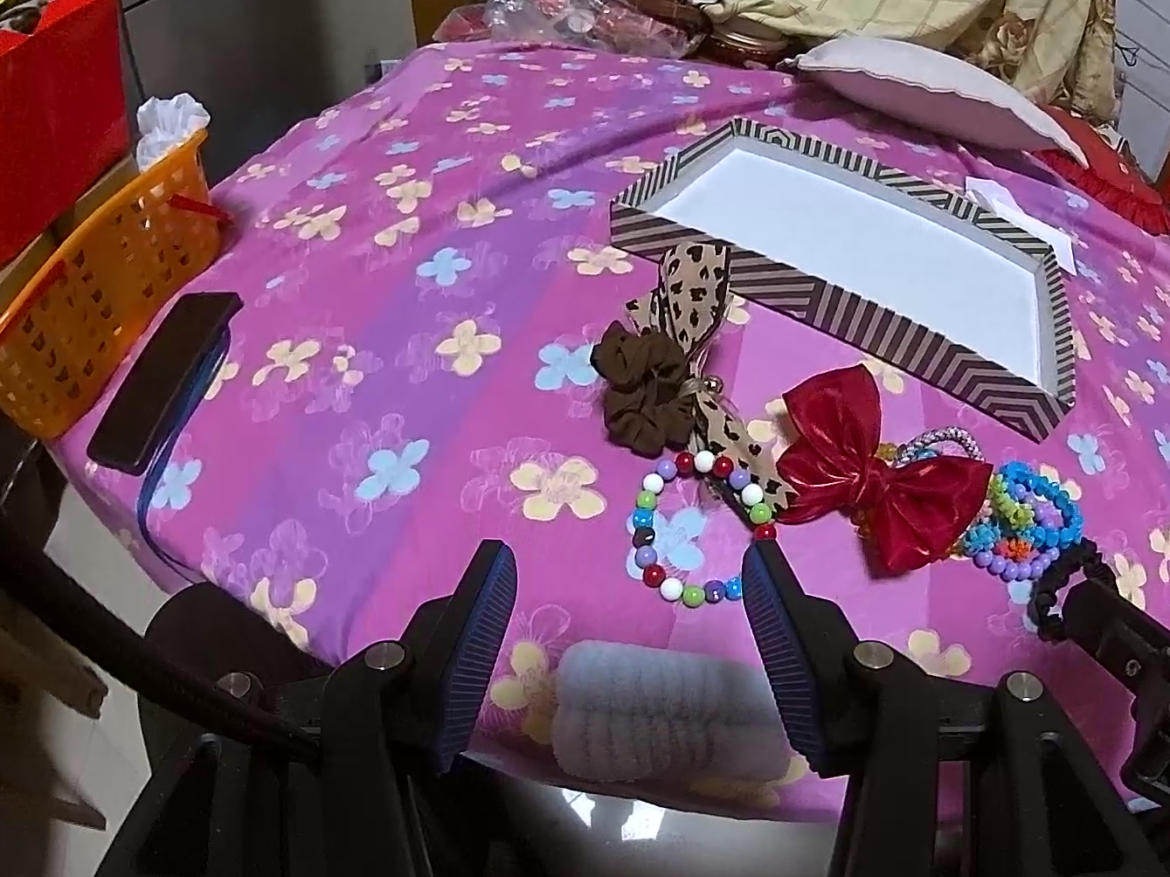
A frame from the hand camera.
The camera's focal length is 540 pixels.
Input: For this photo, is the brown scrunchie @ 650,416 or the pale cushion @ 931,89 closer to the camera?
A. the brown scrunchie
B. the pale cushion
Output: A
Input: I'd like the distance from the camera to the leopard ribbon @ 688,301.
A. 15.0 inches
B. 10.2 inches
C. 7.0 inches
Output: B
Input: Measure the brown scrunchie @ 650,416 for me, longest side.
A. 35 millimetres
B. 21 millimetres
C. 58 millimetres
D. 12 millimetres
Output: C
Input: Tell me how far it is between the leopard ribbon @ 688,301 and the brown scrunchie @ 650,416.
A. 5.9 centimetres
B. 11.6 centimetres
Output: A
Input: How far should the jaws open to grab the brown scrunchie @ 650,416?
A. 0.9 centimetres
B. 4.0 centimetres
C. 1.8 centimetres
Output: B
